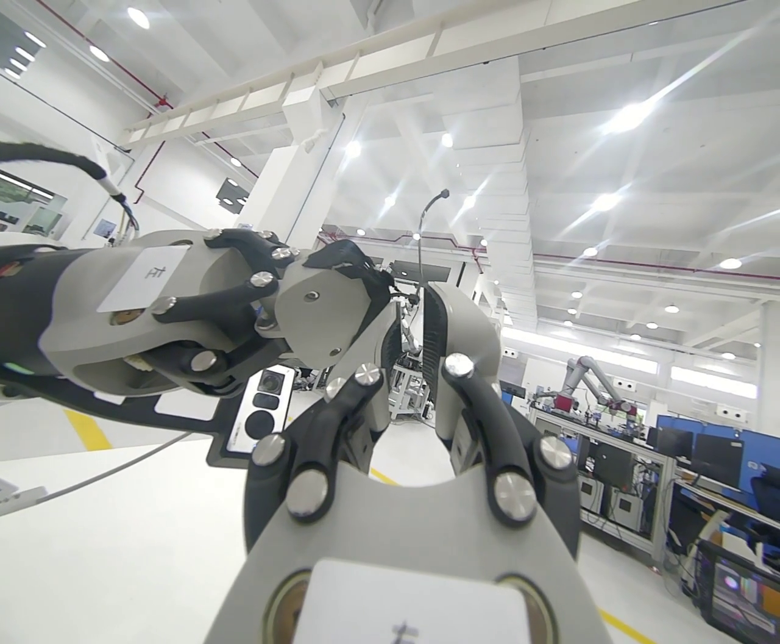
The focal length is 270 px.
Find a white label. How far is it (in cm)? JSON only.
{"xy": [353, 602], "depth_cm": 4.4}
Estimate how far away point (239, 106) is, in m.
3.54
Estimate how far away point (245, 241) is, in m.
0.16
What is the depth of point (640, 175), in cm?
328.5
